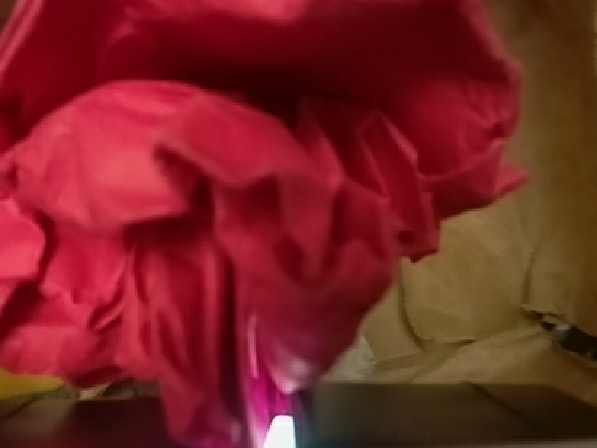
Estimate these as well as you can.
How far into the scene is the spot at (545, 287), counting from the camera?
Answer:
Roughly 0.189 m.
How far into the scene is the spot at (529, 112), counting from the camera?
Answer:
Roughly 0.197 m.
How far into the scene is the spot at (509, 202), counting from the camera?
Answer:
Roughly 0.200 m.
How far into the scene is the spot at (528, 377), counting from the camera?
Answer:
Roughly 0.174 m.
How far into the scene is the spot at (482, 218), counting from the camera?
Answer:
Roughly 0.198 m.
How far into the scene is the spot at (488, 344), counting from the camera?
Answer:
Roughly 0.190 m.
